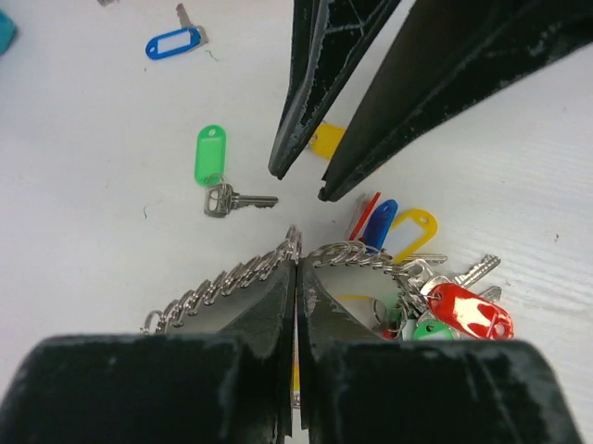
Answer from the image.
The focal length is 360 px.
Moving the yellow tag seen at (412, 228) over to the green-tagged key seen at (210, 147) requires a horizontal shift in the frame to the left.
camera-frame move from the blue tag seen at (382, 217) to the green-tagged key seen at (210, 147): 11.3 cm to the left, 5.1 cm up and 4.8 cm forward
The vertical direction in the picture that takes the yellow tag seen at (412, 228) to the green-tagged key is up.
